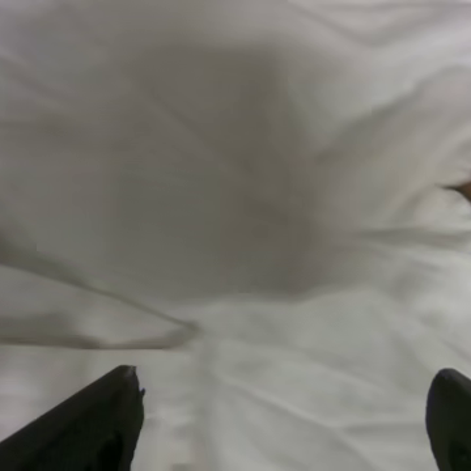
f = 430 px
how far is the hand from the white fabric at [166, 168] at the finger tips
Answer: 10.9 cm
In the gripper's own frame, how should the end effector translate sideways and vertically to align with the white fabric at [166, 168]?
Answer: left: 4.8 cm; up: 2.4 cm
